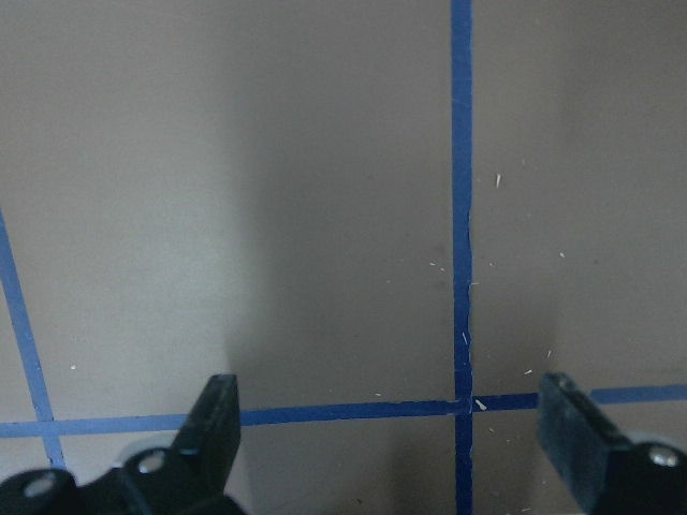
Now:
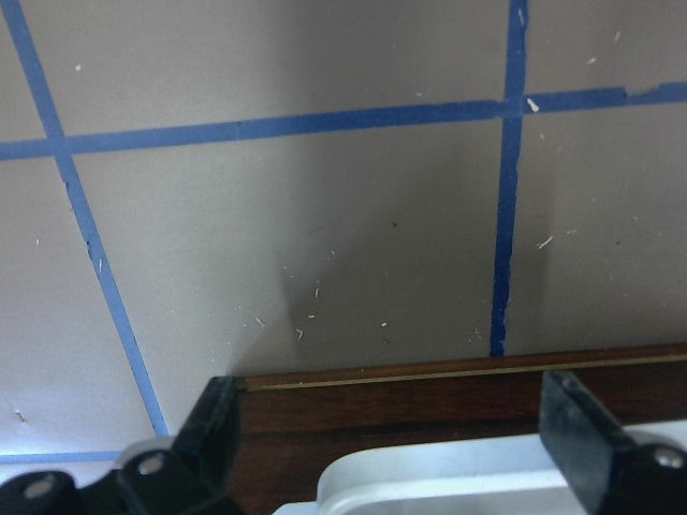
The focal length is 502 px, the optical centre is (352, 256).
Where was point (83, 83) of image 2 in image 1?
[76, 378]
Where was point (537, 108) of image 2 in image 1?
[485, 407]
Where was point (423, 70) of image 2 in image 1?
[382, 376]
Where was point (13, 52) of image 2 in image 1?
[17, 353]
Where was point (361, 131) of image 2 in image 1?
[327, 423]
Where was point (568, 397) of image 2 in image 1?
on the gripper
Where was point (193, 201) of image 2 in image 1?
hidden
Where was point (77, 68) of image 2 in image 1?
[73, 367]
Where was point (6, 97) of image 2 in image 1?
[5, 387]
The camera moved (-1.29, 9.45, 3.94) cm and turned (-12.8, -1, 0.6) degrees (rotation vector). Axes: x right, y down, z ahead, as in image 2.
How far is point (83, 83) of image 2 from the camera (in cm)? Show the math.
In image 1: (76, 378)
Lens distortion: small
Corrected for the turn = (76, 378) rotated by (12.8, 1, -0.6) degrees = (96, 266)
Parallax in y = 266 - 83 = 183 px
Pixels from centre = 266 - 256 = 10 px
Depth = (focal length * move down - pixels from centre * move ahead) / parallax = (502 * 9.45 - 10 * 3.94) / 183 = (4743.9 - 39.4) / 183 = 4704.5 / 183 = 25.7 cm
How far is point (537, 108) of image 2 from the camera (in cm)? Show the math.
In image 1: (485, 407)
Lens distortion: small
Corrected for the turn = (485, 407) rotated by (12.8, 1, -0.6) degrees = (490, 290)
Parallax in y = 290 - 108 = 182 px
Pixels from centre = 290 - 256 = 34 px
Depth = (focal length * move down - pixels from centre * move ahead) / parallax = (502 * 9.45 - 34 * 3.94) / 182 = (4743.9 - 133.96) / 182 = 4609.94 / 182 = 25.3 cm
